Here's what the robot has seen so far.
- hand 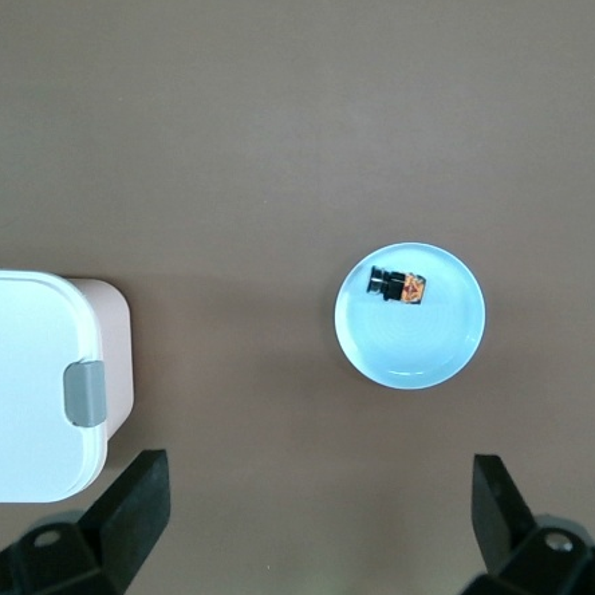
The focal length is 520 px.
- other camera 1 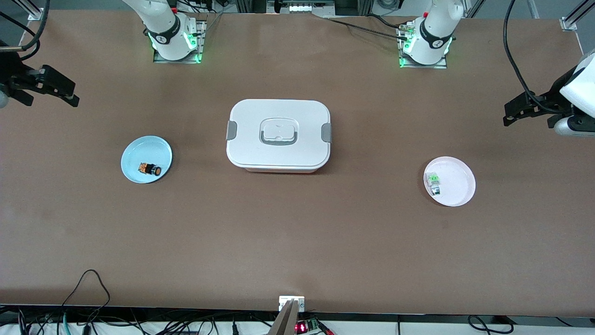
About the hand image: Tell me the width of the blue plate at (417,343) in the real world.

0.185 m

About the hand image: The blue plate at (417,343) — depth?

0.665 m

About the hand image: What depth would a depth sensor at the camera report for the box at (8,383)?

0.507 m

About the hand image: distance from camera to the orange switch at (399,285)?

0.631 m

